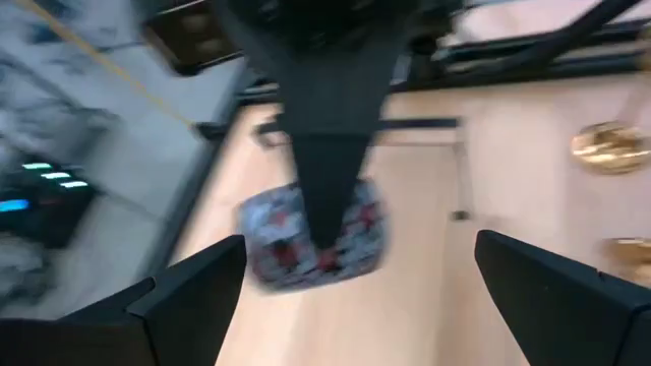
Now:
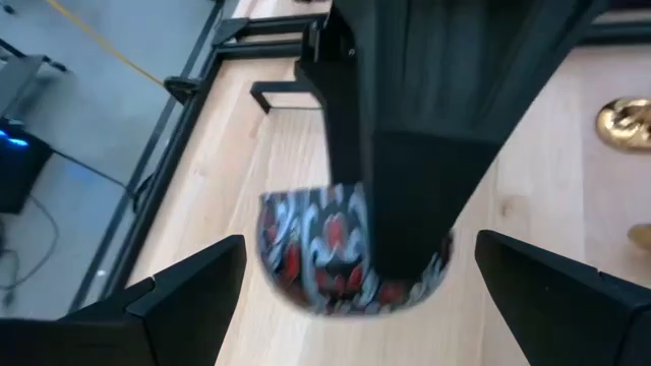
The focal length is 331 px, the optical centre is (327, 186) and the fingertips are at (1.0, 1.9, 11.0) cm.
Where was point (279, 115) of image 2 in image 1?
[277, 150]
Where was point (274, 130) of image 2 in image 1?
[275, 162]
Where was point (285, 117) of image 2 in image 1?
[282, 151]
